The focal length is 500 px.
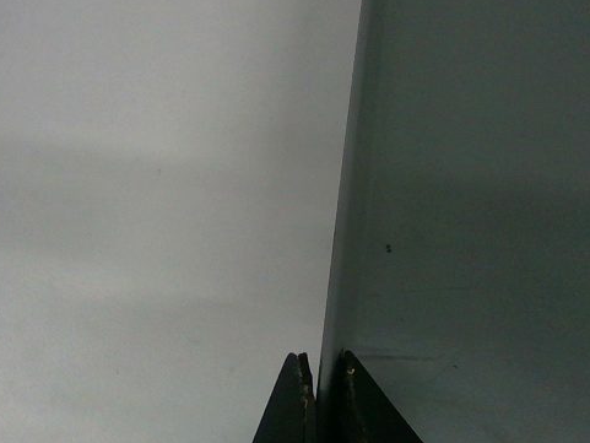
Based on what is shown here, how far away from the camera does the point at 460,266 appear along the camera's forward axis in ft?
0.373

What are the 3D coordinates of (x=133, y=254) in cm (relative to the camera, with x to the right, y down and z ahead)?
(-5.7, 1.2, 17.0)

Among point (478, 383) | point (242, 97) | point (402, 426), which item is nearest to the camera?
point (402, 426)

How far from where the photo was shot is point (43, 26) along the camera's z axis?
193 millimetres

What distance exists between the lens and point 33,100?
18.4 cm

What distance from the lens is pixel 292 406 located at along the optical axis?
7.8 centimetres

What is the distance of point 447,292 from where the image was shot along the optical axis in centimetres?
11.1

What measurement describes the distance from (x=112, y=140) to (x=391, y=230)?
11.2cm

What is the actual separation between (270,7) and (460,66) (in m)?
0.105

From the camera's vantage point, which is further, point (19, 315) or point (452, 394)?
point (19, 315)

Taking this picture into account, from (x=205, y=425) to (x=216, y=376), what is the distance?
0.052 feet

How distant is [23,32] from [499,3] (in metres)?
0.169

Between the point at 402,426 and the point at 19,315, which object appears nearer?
the point at 402,426

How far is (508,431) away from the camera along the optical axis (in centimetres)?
10.2

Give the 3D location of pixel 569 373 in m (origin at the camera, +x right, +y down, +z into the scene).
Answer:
(0.059, 0.033, 0.107)

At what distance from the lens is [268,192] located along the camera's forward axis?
0.174 meters

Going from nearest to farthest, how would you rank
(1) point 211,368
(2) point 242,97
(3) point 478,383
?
(3) point 478,383 → (1) point 211,368 → (2) point 242,97

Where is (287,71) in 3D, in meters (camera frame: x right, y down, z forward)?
(-0.003, -0.057, 0.192)

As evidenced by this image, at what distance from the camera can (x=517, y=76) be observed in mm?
123

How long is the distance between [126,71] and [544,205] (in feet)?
0.495

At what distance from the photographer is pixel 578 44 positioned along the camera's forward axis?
127 mm

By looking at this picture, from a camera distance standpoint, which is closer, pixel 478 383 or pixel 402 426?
pixel 402 426

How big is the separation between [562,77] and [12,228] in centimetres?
17.3
